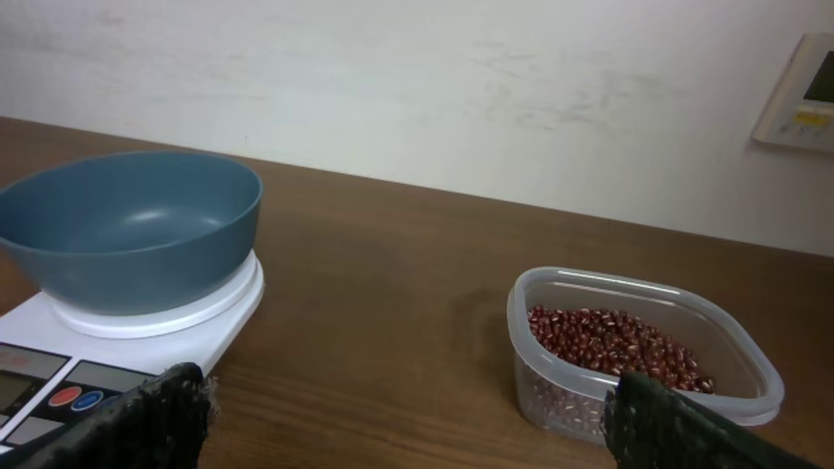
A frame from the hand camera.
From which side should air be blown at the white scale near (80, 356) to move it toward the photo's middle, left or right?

Left

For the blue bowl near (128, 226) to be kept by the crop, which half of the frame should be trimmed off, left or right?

Right

